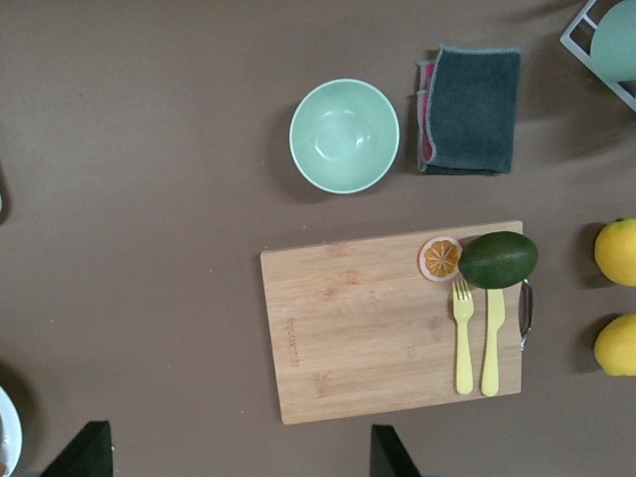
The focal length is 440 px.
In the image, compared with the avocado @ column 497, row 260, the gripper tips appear lower.
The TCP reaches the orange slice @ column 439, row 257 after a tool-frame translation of 219mm to the right, 36mm up and 386mm forward.
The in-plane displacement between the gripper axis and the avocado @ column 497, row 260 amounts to 265mm to the right and 38mm up.
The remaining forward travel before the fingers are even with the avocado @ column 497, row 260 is 334mm.
